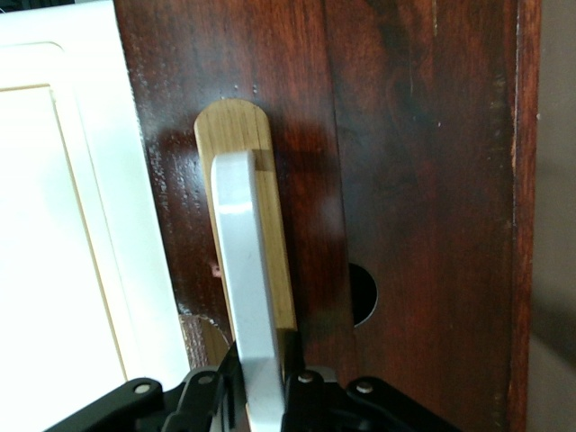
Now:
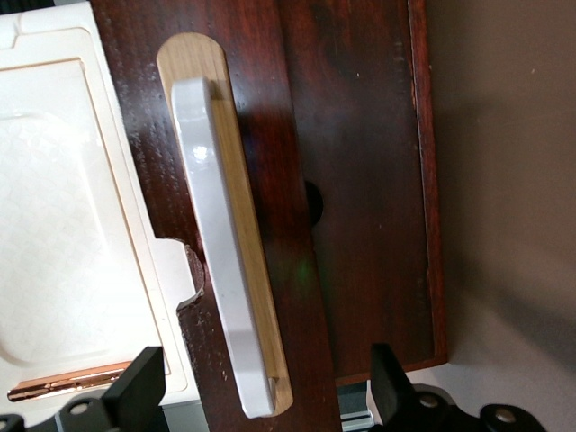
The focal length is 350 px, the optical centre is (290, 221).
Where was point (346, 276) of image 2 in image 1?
[398, 387]
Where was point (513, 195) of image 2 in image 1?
out of view
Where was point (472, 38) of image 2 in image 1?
out of view
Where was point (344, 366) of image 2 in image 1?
out of view
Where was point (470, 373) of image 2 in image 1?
out of view
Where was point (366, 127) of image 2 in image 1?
[444, 195]
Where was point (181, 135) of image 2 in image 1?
moved
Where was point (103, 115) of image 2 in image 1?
[79, 163]
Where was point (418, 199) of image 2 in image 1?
[505, 292]
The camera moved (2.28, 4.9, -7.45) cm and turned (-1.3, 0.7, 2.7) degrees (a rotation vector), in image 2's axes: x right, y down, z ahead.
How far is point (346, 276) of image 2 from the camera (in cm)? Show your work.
Match in image 1: (398, 387)
Lens distortion: small
Without the rotation = (398, 387) rotated by (1.3, -0.7, -2.7) degrees = (400, 372)
Shift in y = 372 - 276 = 96 px
Pixels from centre = 372 - 221 = 151 px
Depth = (focal length * move down - pixels from centre * move ahead) / shift = (350 * 4.9 - 151 * (-7.45)) / 96 = (1715 - (-1124.95)) / 96 = 2839.95 / 96 = 29.6 cm
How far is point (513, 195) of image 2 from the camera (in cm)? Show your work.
Match in image 1: out of view, so can't triangulate
Depth ~ 18.6 cm
